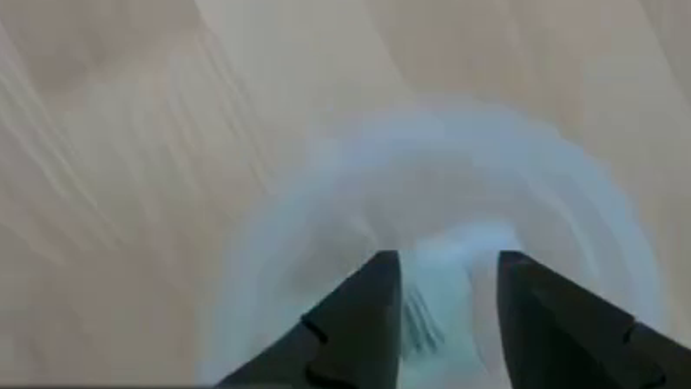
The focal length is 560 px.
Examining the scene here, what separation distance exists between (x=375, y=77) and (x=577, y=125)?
0.07 meters

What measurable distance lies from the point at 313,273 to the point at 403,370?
0.04 m

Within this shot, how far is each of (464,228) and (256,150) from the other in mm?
68

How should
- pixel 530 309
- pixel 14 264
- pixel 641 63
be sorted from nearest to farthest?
pixel 530 309 → pixel 14 264 → pixel 641 63

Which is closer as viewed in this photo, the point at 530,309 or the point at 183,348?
the point at 530,309

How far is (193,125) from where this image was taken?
164mm

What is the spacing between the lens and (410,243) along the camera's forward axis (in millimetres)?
173

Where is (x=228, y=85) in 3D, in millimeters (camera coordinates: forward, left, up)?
(166, 34, 32)

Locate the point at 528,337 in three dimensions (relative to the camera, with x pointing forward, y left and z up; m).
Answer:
(0.085, -0.028, -0.022)

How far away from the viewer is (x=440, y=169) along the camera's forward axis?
0.17 metres

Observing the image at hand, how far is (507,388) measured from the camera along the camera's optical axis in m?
0.18

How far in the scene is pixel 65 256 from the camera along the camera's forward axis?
0.16 metres

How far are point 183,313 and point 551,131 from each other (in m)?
0.13

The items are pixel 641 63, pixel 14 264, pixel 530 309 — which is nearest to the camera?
pixel 530 309

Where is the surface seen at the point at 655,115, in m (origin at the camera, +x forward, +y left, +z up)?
(0.189, -0.110, 0.028)

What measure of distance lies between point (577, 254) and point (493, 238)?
1.20 inches

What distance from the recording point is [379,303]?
8.2cm

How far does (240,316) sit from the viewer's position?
164 mm

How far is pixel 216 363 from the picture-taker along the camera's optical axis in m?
0.16

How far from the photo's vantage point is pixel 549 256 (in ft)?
0.59

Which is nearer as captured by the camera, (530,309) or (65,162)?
(530,309)

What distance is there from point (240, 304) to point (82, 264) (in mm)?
43

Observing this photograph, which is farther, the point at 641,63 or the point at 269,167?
the point at 641,63
